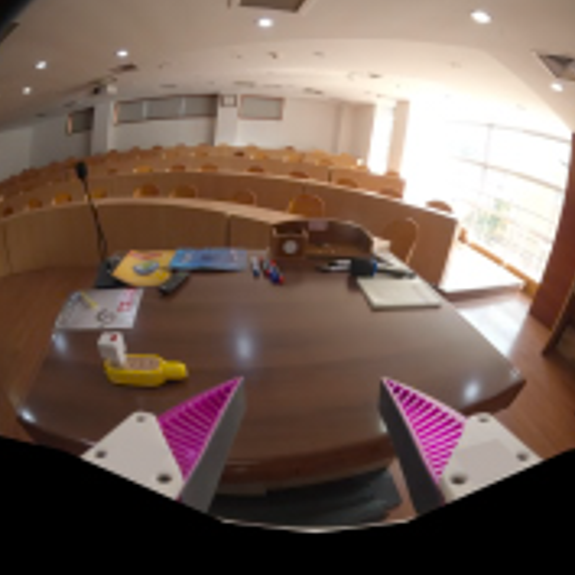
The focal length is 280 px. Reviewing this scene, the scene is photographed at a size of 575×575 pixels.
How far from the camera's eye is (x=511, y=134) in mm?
3129

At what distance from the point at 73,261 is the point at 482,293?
17.231 ft

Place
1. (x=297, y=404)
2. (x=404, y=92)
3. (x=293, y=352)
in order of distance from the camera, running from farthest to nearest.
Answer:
1. (x=404, y=92)
2. (x=293, y=352)
3. (x=297, y=404)

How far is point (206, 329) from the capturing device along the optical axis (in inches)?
26.91

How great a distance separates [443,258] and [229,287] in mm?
2683

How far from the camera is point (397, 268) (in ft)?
3.463

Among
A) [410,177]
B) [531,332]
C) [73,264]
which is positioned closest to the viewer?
[531,332]

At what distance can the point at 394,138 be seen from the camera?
5.351m

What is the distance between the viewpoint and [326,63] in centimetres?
279.7

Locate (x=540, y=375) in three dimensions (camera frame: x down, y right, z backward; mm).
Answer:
(877, 2330, -1737)

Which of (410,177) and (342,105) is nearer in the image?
(410,177)

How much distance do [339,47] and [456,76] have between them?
1377 millimetres

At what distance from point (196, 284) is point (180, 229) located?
1842 mm

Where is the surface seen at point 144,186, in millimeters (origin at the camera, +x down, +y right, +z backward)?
(-1291, -1923, -3246)

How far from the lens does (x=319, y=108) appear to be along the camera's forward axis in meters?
6.398

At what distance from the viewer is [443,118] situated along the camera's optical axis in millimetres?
4506

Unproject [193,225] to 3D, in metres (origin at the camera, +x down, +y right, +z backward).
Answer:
(-0.548, -0.863, -2.443)

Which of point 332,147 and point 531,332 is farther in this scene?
point 332,147

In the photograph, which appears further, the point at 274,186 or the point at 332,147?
the point at 332,147

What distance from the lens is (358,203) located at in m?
3.048

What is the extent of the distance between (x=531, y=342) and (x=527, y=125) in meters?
3.458

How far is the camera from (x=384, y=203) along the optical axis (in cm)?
288.6

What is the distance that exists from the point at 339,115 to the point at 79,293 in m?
7.710
